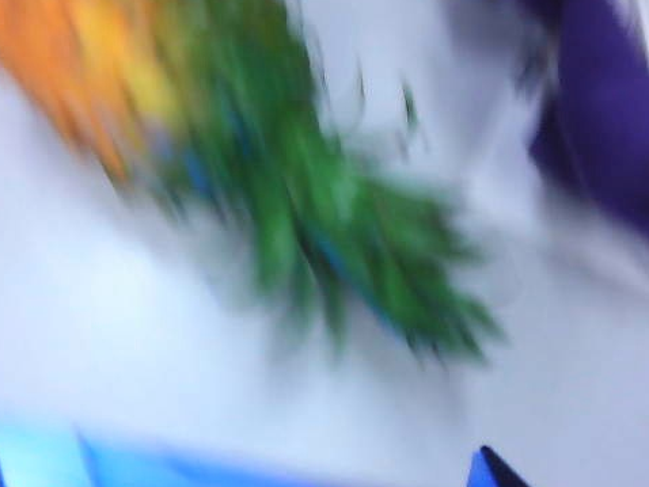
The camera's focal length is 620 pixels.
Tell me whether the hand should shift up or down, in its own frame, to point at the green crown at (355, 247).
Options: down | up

down

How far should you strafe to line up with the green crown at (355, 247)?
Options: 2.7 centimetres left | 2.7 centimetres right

2.7 centimetres right

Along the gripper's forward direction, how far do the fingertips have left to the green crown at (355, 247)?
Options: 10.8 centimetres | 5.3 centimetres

10.8 centimetres

